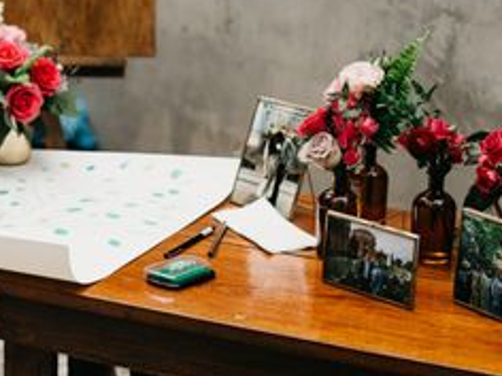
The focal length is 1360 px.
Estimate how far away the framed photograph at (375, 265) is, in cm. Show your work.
Edges: (319, 245), (417, 272)
Physical size parallel to the image plane ≈ 16.0 cm
Size in the image = √((417 - 319)² + (272 - 245)²) = 102 px
Depth = focal length × physical size / size in the image = 1360 × 16.0 / 102 = 213.3 cm
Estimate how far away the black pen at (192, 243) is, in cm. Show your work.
Edges: (164, 258), (215, 226)
Physical size parallel to the image plane ≈ 10.7 cm
Size in the image = √((215 - 164)² + (258 - 226)²) = 60 px
Depth = focal length × physical size / size in the image = 1360 × 10.7 / 60 = 242.5 cm
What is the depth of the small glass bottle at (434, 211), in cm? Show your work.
Edges: (436, 170), (430, 264)
Physical size parallel to the image plane ≈ 16.3 cm
Size in the image = √((436 - 430)² + (264 - 170)²) = 94 px
Depth = focal length × physical size / size in the image = 1360 × 16.3 / 94 = 235.8 cm
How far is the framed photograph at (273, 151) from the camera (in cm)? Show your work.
Edges: (270, 96), (240, 205)
Physical size parallel to the image plane ≈ 21.4 cm
Size in the image = √((270 - 240)² + (205 - 96)²) = 113 px
Depth = focal length × physical size / size in the image = 1360 × 21.4 / 113 = 257.6 cm
